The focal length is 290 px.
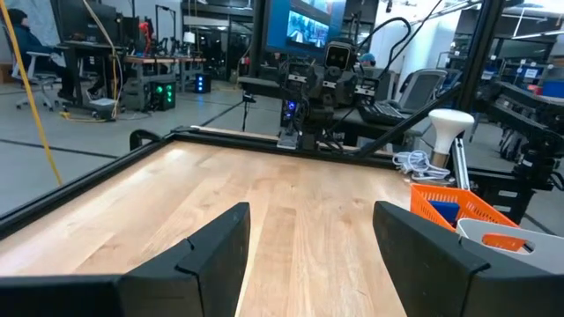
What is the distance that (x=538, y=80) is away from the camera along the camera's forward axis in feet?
13.611

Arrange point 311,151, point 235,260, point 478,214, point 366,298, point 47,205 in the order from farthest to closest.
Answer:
point 311,151, point 478,214, point 47,205, point 366,298, point 235,260

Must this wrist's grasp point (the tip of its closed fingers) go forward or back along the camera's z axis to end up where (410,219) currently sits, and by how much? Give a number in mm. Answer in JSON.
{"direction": "back", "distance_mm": 23}

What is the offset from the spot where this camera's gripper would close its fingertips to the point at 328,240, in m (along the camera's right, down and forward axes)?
(0.054, 0.097, 0.308)

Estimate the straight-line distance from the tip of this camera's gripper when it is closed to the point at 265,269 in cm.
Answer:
26.5

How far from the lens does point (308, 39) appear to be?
132.8cm

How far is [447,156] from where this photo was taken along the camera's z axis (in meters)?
0.672

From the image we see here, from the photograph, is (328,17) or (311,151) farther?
(328,17)

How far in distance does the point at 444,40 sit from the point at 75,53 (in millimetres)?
4852

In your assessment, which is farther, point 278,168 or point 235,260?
point 278,168

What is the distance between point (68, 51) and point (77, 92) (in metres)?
0.514

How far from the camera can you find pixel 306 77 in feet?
1.874

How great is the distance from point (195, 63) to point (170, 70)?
0.492 meters

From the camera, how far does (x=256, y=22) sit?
1099mm

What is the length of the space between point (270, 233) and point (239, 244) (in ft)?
1.119

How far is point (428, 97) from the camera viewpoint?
1.719 m

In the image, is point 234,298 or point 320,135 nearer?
point 234,298

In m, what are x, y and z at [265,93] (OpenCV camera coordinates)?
(-0.079, -0.290, 1.217)

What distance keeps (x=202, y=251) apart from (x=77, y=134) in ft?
13.205

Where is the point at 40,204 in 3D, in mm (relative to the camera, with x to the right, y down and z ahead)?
(-345, 61, 398)

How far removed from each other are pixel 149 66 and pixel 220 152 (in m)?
4.747

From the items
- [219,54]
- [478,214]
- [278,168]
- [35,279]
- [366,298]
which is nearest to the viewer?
[35,279]

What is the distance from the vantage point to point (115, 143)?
123.89 inches

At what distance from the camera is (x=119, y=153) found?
288.4 cm

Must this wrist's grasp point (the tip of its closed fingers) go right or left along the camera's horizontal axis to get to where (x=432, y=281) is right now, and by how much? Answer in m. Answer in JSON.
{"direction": "right", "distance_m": 0.027}

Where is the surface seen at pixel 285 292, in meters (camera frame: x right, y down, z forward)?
(0.001, 0.146, 0.316)

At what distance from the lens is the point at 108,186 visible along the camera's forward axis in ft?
1.622
